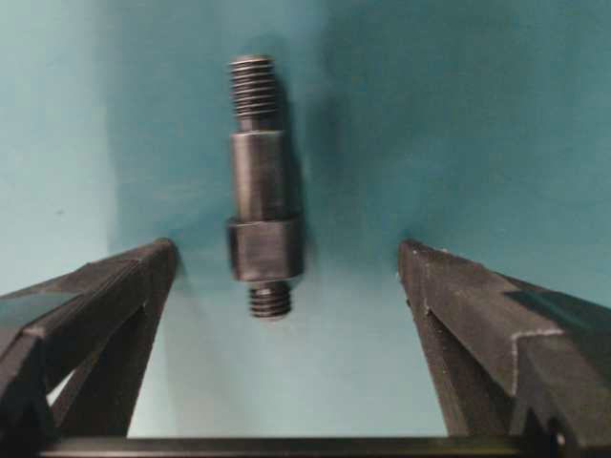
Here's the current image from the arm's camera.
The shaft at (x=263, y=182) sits 0.15m from the camera.
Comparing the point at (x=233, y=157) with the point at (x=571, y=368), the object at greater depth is the point at (x=233, y=157).
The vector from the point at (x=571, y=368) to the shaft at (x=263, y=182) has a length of 0.09m.
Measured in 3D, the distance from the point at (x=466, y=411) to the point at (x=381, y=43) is 0.09m.
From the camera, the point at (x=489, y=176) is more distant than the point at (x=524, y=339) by 0.07m.
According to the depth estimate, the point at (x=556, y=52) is 0.15m from the camera.
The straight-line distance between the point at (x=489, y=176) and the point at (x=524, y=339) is 0.08m.
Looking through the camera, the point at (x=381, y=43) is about 0.15m away.
